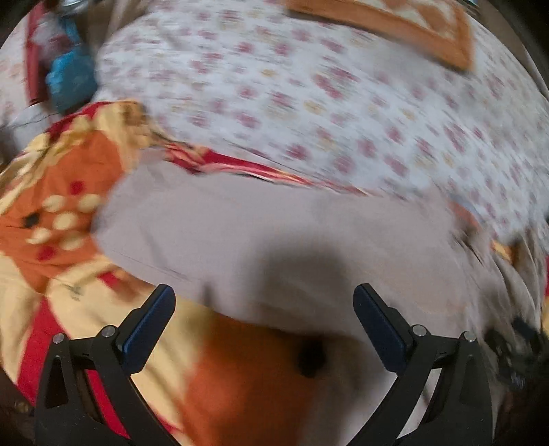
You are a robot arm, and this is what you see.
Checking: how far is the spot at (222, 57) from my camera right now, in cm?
The camera is 30.7cm from the spot at (222, 57).
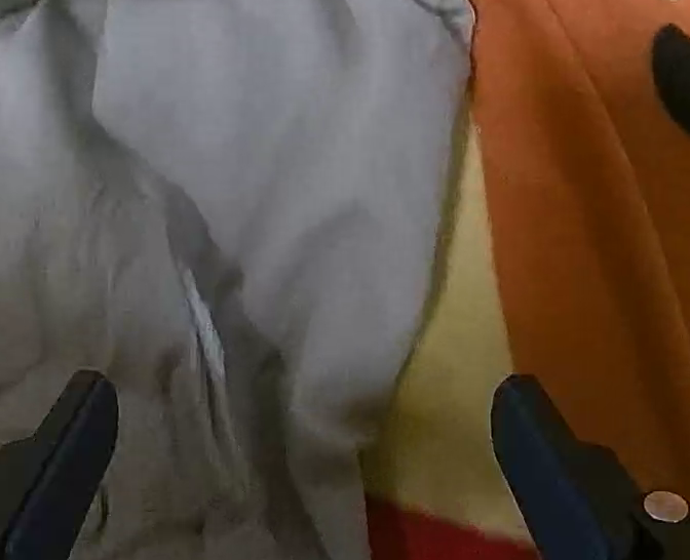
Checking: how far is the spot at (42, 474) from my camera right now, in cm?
The camera is 7.9cm from the spot at (42, 474).
